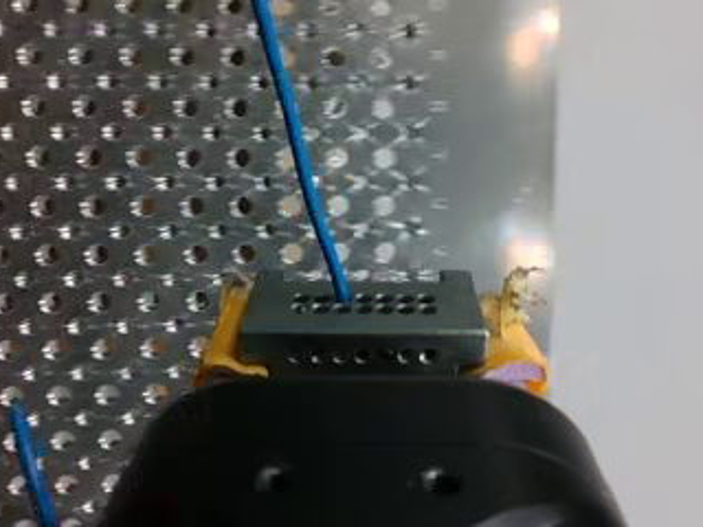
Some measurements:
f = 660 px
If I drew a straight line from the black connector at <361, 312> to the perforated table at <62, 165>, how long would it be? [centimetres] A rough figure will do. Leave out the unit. 20
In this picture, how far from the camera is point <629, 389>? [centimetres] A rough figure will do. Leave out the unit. 30
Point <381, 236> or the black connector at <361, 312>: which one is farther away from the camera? point <381, 236>
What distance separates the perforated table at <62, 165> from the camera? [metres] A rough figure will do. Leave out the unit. 0.27
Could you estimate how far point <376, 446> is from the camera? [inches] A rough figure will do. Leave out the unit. 3
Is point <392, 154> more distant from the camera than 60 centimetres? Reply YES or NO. NO
